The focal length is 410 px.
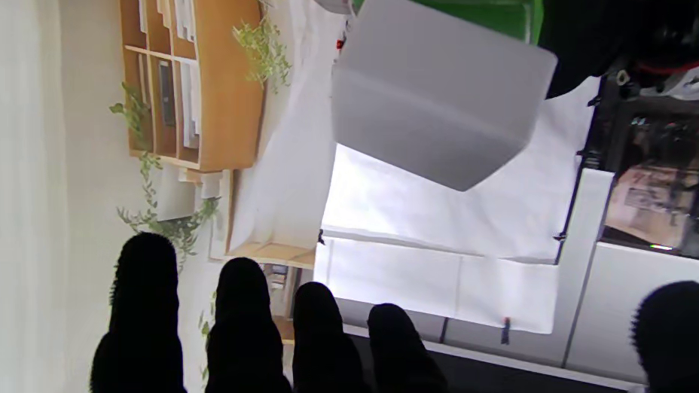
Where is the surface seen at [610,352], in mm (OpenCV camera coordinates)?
(2429, 1450, 3880)

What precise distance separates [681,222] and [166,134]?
15.962 feet

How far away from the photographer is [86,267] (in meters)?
0.390

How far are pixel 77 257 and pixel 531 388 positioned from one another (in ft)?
14.122

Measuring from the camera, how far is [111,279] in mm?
417

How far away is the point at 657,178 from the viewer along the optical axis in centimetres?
397.2

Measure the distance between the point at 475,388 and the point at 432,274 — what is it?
8.291ft

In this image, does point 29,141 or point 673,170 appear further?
point 673,170

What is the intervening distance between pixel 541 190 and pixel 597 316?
9.373ft

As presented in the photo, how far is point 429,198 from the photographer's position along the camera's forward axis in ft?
5.935

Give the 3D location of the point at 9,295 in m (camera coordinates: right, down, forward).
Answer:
(-0.269, 0.078, 0.327)

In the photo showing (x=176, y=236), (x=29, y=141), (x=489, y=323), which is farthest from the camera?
(x=489, y=323)

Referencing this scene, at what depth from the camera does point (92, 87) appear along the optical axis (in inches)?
15.24

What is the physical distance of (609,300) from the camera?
3.887 meters

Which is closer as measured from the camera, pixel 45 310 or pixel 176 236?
pixel 45 310

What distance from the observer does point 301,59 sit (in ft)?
2.622

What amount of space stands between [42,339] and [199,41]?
37.1cm

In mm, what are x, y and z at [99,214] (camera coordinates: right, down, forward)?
(-241, 18, 398)

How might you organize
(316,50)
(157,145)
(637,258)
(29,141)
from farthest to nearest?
(637,258) > (316,50) > (157,145) > (29,141)

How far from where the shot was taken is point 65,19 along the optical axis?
0.364 m

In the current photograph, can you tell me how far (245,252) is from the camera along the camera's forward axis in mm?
734

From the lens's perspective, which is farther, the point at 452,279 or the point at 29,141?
the point at 452,279
